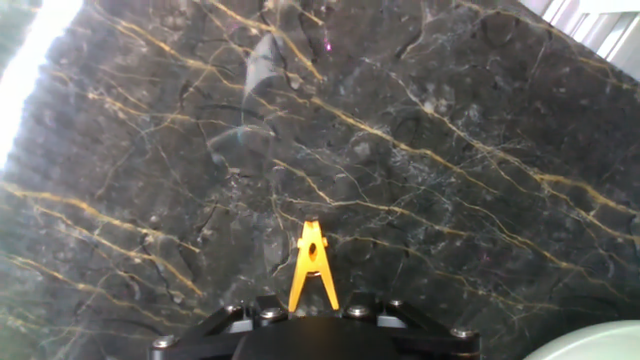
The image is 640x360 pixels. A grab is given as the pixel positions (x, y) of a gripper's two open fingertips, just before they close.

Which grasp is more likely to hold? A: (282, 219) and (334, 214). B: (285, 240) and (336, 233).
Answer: B

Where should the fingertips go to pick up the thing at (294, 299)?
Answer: [[274, 270], [347, 258]]

